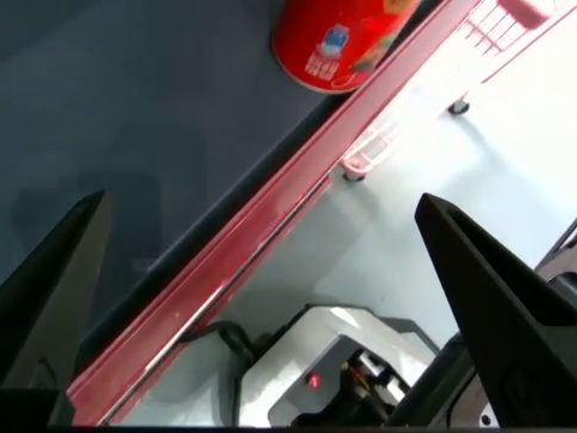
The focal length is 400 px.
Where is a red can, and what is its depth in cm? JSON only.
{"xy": [332, 34], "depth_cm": 19.8}
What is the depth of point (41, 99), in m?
0.207
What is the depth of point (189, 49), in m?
0.228
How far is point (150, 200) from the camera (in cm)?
19.8
